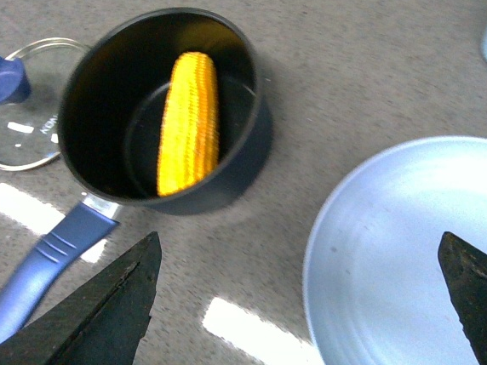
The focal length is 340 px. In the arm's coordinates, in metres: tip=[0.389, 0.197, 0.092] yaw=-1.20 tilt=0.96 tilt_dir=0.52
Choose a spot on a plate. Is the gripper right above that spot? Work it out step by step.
Plate: pixel (379, 309)
Going straight down, the gripper lands at: (321, 286)
Error right in the image: about 0.041 m
Error up in the image: about -0.015 m
Image right, in the arm's axes = (cos(yaw), sin(yaw)) = (cos(-1.20), sin(-1.20)) = (0.362, -0.932)
Image up, in the arm's axes = (-sin(yaw), cos(yaw)) = (0.932, 0.362)
Move = error right * image right + error up * image up = 0.041 * (0.362, -0.932) + (-0.015) * (0.932, 0.362) = (0.001, -0.044) m
Goal = tip + move = (0.389, 0.197) + (0.001, -0.044) = (0.390, 0.153) m
Length of the move = sqrt(0.001^2 + (-0.044)^2) = 0.044 m
Lined up (within 0.02 m)? 0.044 >= 0.02, so no
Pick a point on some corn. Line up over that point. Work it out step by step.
Corn: pixel (190, 135)
Going straight down, the gripper lands at: (321, 286)
Error right in the image: about -0.102 m
Error up in the image: about 0.119 m
Image right, in the arm's axes = (cos(yaw), sin(yaw)) = (cos(-1.20), sin(-1.20)) = (0.362, -0.932)
Image up, in the arm's axes = (-sin(yaw), cos(yaw)) = (0.932, 0.362)
Move = error right * image right + error up * image up = -0.102 * (0.362, -0.932) + 0.119 * (0.932, 0.362) = (0.074, 0.138) m
Goal = tip + move = (0.389, 0.197) + (0.074, 0.138) = (0.463, 0.335) m
Length of the move = sqrt(0.074^2 + 0.138^2) = 0.157 m
Lined up already (within 0.02 m)? 0.157 >= 0.02, so no
